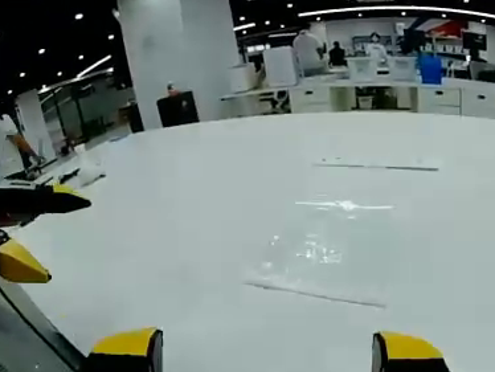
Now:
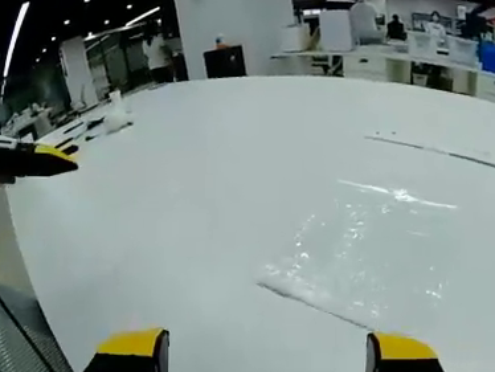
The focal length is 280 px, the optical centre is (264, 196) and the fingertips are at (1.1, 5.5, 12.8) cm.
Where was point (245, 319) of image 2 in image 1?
[244, 309]
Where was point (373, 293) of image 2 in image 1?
[341, 277]
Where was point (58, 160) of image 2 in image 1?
[74, 198]
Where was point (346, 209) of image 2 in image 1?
[307, 221]
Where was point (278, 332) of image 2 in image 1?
[272, 314]
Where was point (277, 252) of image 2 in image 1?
[256, 259]
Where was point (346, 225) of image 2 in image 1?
[310, 233]
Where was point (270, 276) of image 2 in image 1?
[254, 277]
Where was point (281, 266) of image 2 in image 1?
[262, 269]
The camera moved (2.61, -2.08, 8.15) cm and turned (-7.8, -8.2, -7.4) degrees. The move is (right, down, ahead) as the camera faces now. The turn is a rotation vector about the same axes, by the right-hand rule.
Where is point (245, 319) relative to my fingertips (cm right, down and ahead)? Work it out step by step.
In image 1: (244, 309)
Lens distortion: small
Without the rotation = (244, 309) rotated by (7.8, 8.2, 7.4) degrees = (273, 266)
Shift in y = 266 - 319 = -53 px
Pixels from centre = 266 - 196 = 70 px
Depth = (focal length * move down - pixels from centre * move ahead) / shift = (280 * (-2.08) - 70 * 8.15) / (-53) = (-582.4 - 570.5) / (-53) = -1152.9 / (-53) = 21.8 cm
Right of the camera ~ -1.6 cm
Down from the camera ~ 10.2 cm
From the fingertips = (right, down, depth) - fingertips = (-1.6, 10.2, 21.8) - (1.1, 5.5, 12.8) = (-2.7, 4.7, 9.0) cm
Between the fingers? no
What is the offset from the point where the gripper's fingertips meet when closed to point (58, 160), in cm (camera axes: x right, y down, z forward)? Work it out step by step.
In image 1: (74, 198)
Lens distortion: too large to triangulate
Depth by eye ~ 21.0 cm
Right of the camera ~ -19.3 cm
Down from the camera ~ -3.4 cm
From the fingertips = (right, down, depth) - fingertips = (-19.3, -3.4, 21.0) - (1.1, 5.5, 12.8) = (-20.4, -8.9, 8.2) cm
Between the fingers? no
